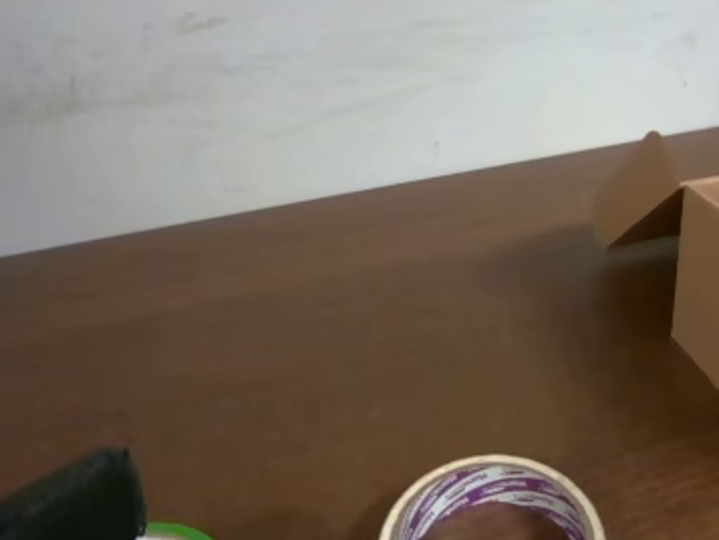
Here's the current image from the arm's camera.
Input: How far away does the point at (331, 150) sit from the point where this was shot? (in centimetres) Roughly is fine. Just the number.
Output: 62
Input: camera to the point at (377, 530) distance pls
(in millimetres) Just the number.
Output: 302
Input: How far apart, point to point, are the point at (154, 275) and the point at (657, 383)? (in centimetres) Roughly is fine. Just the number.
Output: 39
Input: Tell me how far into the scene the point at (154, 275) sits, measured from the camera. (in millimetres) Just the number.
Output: 556
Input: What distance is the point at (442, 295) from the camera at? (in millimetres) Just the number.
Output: 459
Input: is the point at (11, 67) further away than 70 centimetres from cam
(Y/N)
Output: N
